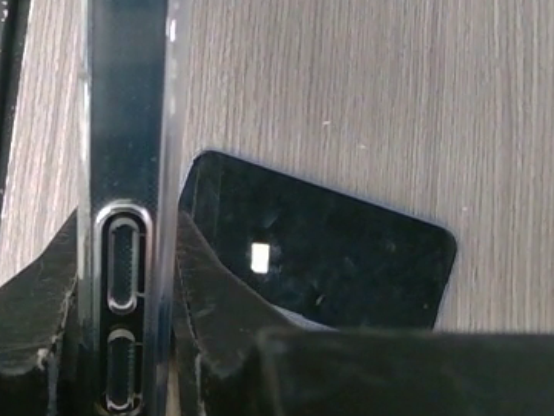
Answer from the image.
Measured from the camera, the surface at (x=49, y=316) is 8.3 centimeters away.
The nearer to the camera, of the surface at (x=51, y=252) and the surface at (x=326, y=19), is the surface at (x=51, y=252).
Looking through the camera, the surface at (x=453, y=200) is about 38.1 centimeters away.
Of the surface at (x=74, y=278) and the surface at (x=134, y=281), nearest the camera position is the surface at (x=134, y=281).
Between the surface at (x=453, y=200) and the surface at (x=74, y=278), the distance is 31.0 centimeters.
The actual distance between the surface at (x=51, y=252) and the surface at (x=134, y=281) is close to 4.2 centimeters.
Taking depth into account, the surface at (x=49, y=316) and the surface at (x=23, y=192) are 29.7 centimeters apart.
